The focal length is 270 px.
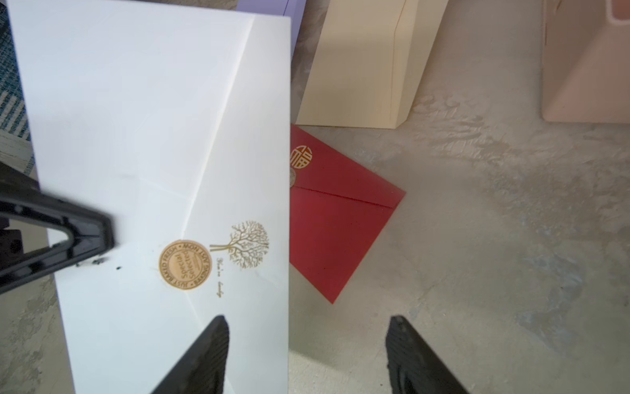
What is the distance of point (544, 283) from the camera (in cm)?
19.0

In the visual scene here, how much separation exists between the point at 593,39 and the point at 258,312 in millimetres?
239

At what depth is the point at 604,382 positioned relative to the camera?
0.552 ft

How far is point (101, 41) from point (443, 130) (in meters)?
0.25

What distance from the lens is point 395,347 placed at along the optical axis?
94 mm

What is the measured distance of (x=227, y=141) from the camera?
136mm

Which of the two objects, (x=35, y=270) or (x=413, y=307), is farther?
(x=413, y=307)

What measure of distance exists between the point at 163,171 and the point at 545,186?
0.26 meters

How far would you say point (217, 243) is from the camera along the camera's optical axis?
14.8 centimetres

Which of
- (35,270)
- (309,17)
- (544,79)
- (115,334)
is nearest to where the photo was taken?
(35,270)

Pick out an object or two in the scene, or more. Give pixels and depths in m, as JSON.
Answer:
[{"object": "red envelope", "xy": [344, 216], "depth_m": 0.253}, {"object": "gold seal", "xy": [185, 265], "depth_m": 0.147}, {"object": "cream envelope", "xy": [365, 51], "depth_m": 0.301}]

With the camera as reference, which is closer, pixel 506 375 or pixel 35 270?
pixel 35 270

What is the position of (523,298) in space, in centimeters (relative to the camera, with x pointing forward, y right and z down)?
(19.2, 14.3, 6.4)

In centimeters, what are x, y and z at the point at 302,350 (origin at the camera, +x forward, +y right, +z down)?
(23.3, -1.1, 12.0)

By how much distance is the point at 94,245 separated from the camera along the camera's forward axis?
0.428ft

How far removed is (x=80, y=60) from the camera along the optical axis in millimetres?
116

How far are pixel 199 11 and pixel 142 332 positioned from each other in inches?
6.34

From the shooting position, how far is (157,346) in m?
0.16
